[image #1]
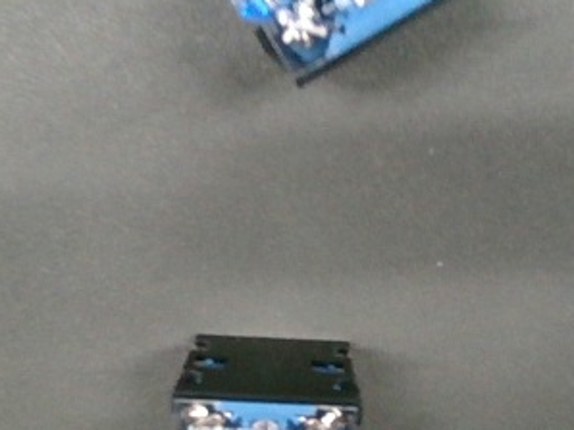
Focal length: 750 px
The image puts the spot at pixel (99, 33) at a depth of 143 mm.
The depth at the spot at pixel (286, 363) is 148 mm.
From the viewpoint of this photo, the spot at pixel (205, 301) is 155 mm away.
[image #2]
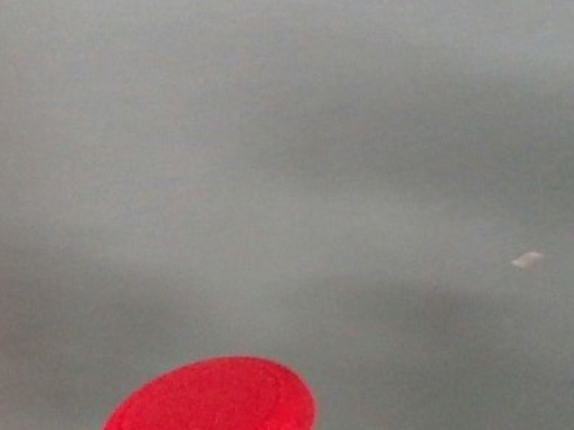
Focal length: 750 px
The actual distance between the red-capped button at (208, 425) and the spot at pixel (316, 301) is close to 129 mm.
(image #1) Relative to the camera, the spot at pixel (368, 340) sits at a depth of 156 mm.
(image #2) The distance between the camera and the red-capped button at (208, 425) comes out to 125 mm.
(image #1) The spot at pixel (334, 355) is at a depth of 151 mm.
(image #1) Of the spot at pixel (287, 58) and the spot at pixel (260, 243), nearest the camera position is the spot at pixel (287, 58).
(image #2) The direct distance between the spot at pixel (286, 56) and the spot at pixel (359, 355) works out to 104 mm.
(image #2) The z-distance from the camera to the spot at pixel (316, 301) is 251 mm.
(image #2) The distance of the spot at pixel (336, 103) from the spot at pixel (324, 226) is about 40 mm.
